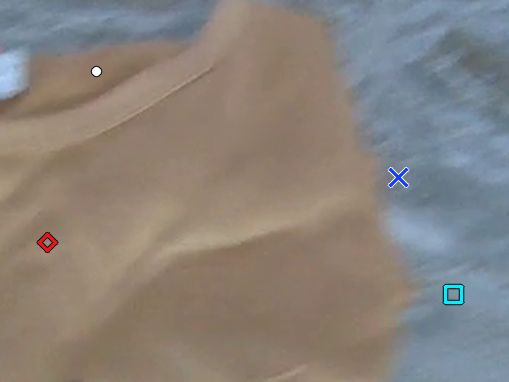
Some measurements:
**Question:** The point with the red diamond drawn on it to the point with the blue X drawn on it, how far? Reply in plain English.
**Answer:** I'd say 14 centimeters.

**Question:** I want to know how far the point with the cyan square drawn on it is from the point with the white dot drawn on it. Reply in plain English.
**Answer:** Somewhere around 15 centimeters.

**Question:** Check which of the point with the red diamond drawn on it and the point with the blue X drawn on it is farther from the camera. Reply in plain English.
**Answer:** My answer is the point with the blue X drawn on it.

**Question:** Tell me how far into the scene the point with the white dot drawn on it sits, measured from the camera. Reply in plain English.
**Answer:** 29 centimeters from the camera.

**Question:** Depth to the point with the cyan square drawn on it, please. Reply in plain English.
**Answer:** 29 centimeters from the camera.

